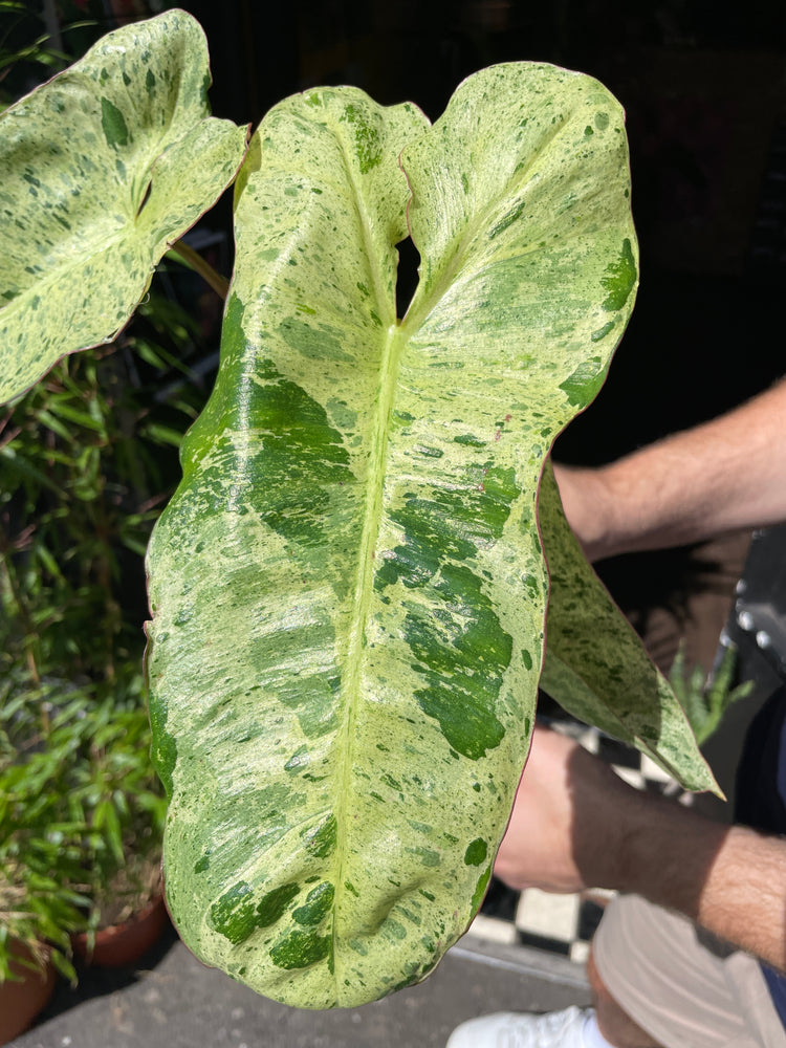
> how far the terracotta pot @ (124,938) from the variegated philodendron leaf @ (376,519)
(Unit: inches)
It comes to 33.2 inches.
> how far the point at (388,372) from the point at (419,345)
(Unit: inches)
It comes to 0.6 inches.
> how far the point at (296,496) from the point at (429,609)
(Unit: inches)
It comes to 2.5 inches.
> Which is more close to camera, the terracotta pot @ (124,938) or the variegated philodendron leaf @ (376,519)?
the variegated philodendron leaf
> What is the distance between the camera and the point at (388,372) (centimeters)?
Its depth is about 39.9 centimeters.
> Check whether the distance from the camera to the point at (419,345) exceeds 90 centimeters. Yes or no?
no
